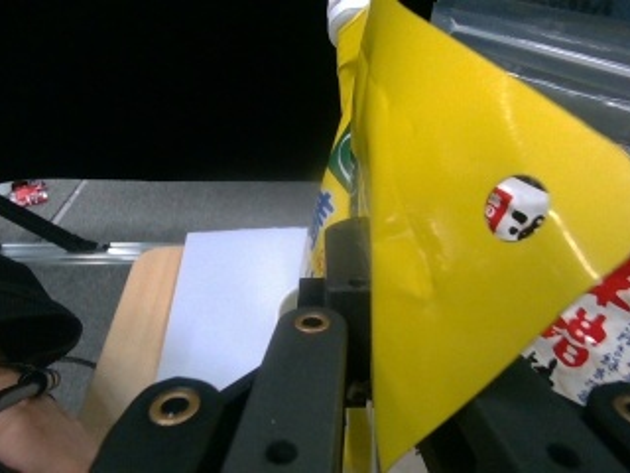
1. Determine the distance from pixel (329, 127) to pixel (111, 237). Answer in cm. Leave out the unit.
79.4
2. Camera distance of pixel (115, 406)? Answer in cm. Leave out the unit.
29.8
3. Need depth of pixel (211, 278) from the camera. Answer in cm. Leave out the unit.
37.1
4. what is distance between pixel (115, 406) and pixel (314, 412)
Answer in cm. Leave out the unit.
29.6
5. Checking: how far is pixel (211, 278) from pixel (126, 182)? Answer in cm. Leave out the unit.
144.0
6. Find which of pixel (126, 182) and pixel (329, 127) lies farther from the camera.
pixel (126, 182)
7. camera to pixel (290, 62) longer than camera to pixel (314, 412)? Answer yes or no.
yes
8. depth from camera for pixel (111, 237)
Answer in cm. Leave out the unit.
140.0
